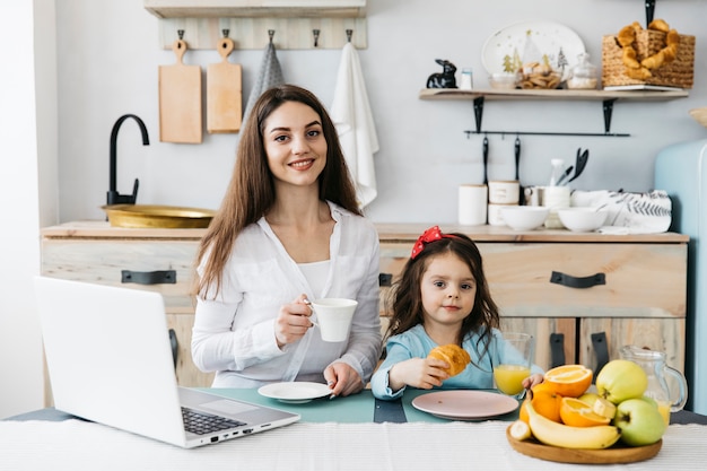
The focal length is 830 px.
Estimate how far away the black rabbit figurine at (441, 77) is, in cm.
310.9
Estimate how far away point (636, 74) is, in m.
3.01
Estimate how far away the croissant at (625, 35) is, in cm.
304.1
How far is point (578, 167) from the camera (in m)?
3.16
